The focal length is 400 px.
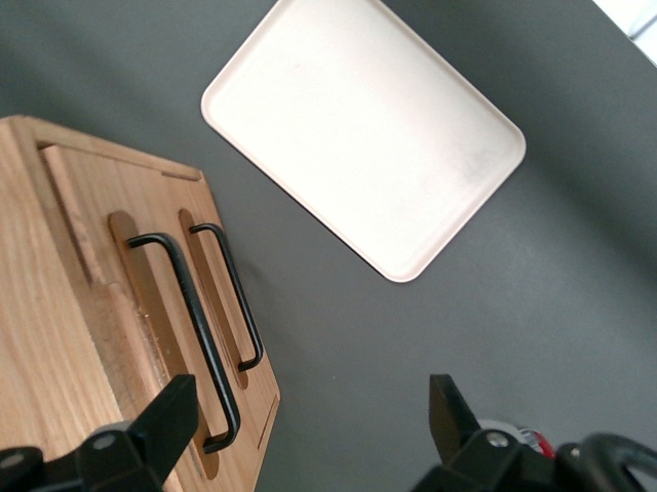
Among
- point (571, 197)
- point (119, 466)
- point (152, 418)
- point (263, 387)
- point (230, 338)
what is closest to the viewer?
point (119, 466)

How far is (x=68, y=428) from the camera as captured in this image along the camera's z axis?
0.23 meters

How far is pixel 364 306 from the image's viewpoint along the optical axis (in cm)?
56.4

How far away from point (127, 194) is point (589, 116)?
0.57 m

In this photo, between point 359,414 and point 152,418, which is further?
point 359,414

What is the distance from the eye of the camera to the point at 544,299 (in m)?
0.56

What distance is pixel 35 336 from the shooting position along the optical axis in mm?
226

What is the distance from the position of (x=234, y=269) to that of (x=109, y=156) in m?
0.17

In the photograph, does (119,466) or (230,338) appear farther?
(230,338)

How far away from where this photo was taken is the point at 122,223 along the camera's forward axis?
27.8 cm

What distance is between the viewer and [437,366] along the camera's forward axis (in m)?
0.57

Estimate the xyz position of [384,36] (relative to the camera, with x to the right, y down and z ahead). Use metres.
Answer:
(0.068, -0.279, 0.522)

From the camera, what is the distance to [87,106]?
1.752 feet

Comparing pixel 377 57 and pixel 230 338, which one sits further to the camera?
pixel 377 57

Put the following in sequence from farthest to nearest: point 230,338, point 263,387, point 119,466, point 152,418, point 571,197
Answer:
point 571,197 → point 263,387 → point 230,338 → point 152,418 → point 119,466

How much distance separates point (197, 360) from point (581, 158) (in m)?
0.54

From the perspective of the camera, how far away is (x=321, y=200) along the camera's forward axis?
0.55 meters

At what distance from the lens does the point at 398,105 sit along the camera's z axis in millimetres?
532

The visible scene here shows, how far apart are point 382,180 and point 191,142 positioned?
0.27m

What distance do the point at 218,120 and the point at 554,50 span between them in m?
0.46

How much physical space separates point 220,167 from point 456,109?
331 millimetres

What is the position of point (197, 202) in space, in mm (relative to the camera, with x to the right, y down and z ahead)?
(-165, -53, 479)

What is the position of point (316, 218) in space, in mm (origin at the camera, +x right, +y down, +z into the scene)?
(-23, -38, 551)
